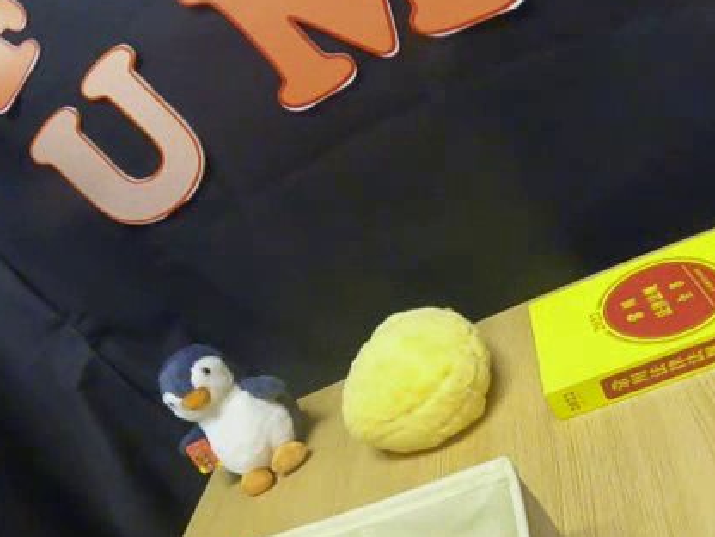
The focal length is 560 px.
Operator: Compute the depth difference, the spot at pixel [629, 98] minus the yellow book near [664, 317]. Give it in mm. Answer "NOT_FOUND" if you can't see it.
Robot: ~144 mm
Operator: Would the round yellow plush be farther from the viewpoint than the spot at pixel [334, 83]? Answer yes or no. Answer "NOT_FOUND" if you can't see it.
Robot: no
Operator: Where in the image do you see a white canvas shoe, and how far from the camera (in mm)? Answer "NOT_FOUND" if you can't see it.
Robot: NOT_FOUND
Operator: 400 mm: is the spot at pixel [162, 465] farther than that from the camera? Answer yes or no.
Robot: yes
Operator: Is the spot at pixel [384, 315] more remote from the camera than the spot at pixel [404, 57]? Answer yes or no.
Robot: yes
